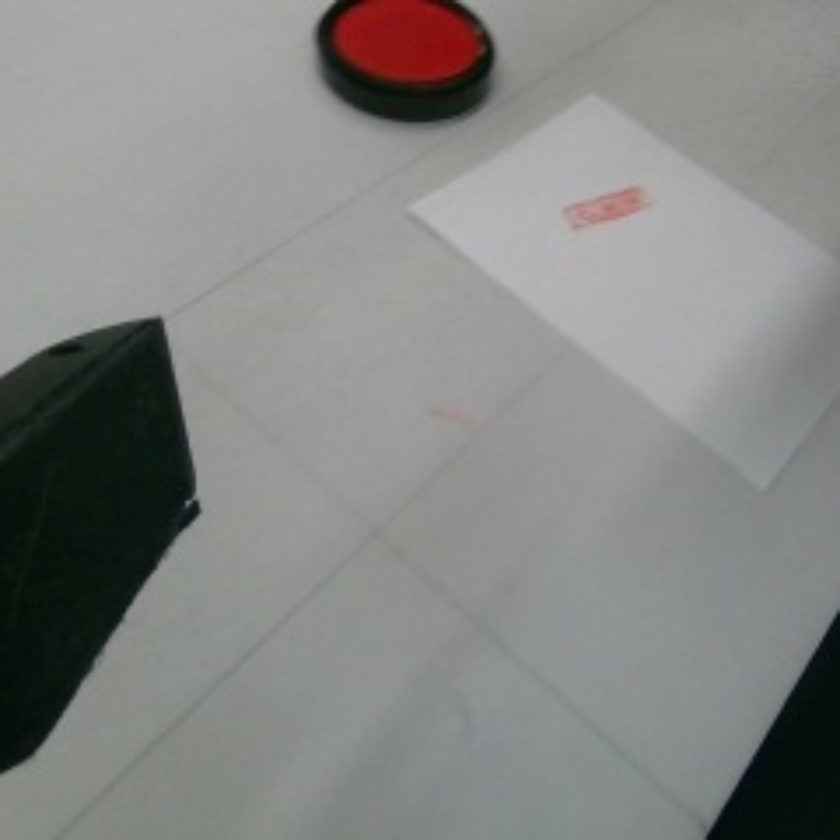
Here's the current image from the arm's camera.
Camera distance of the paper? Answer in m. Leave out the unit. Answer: 0.266
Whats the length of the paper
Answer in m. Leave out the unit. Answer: 0.147
